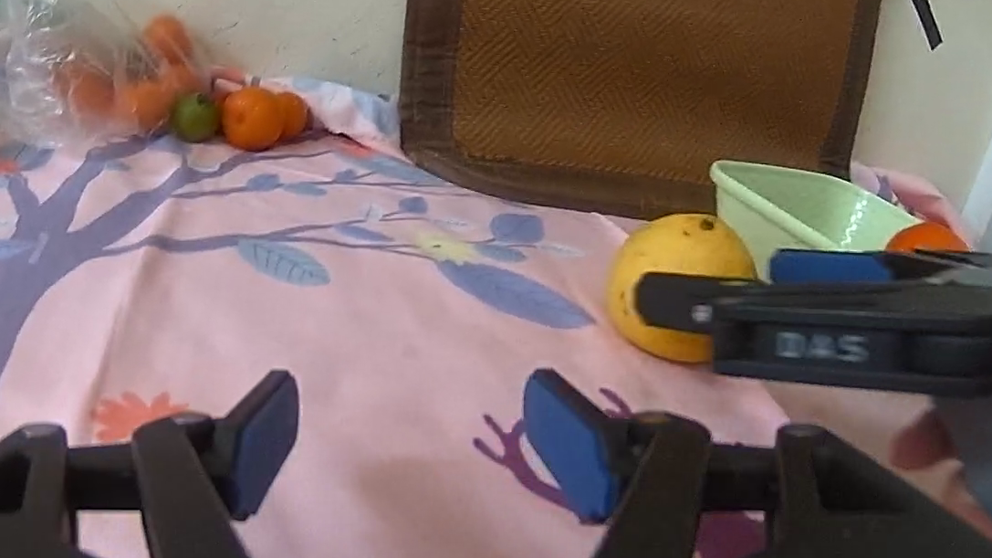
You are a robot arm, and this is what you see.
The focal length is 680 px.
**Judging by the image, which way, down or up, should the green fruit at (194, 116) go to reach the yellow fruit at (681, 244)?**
Down

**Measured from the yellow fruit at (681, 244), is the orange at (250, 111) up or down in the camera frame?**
Up

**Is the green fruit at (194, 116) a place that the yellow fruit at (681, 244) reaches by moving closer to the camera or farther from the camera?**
Farther

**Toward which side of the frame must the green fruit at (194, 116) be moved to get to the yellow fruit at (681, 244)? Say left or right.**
Right

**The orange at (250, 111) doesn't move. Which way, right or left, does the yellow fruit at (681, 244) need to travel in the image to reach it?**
Left

